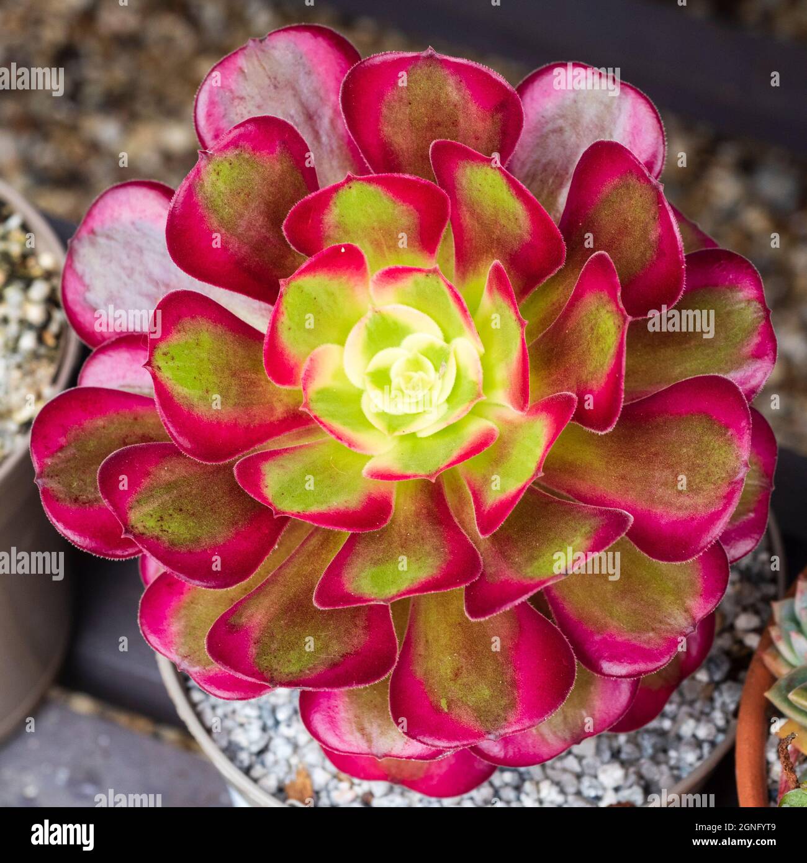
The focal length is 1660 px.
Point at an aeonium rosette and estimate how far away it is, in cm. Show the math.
Location: (415, 409)
Endpoints: (203, 83), (627, 725)
Size in pixels = sqrt((627 - 203)^2 + (725 - 83)^2) = 769 px
Physical size: about 15.3 cm
Depth = focal length * physical size / size in pixels = 1660 * 15.3 / 769 = 33.0 cm
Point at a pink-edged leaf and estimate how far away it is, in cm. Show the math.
Location: (130, 267)
Endpoints: (72, 239), (265, 329)
Size in pixels = sqrt((265 - 72)^2 + (329 - 239)^2) = 213 px
Physical size: about 4.6 cm
Depth = focal length * physical size / size in pixels = 1660 * 4.6 / 213 = 35.8 cm
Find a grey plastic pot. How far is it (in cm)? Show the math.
Location: (263, 799)
Endpoints: (198, 743), (781, 592)
Size in pixels = sqrt((781 - 198)^2 + (743 - 592)^2) = 602 px
Physical size: about 13.9 cm
Depth = focal length * physical size / size in pixels = 1660 * 13.9 / 602 = 38.3 cm
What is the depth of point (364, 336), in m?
0.336
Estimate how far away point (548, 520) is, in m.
0.321
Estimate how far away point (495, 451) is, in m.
0.331
